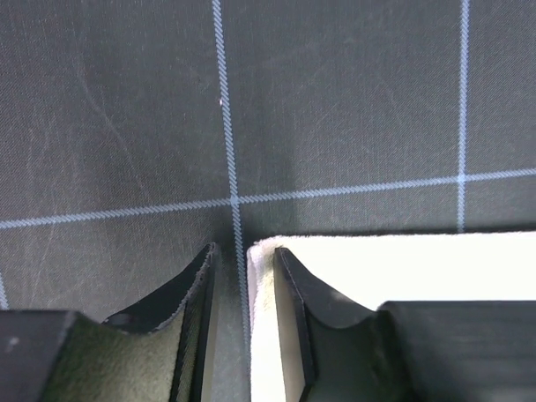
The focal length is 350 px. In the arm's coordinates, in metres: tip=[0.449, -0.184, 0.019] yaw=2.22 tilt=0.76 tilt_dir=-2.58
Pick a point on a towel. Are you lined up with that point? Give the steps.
Towel: pixel (470, 266)
Spot straight below the gripper: (246, 253)
Offset right in the image ≈ 0.105 m
Offset up in the image ≈ -0.008 m
Image right, in the arm's axes = (cos(yaw), sin(yaw)) = (cos(2.22), sin(2.22)) = (-0.605, 0.797)
Image up, in the arm's axes = (-sin(yaw), cos(yaw)) = (-0.797, -0.605)
Move = offset right × image right + offset up × image up = 0.105 × (-0.605, 0.797) + (-0.008) × (-0.797, -0.605) = (-0.057, 0.089) m
Target = tip + move = (0.449, -0.184) + (-0.057, 0.089) = (0.392, -0.095) m
Distance to move = √((-0.057)² + 0.089²) = 0.106 m
Lined up (within 0.02 m)? 0.106 ≥ 0.02, so no
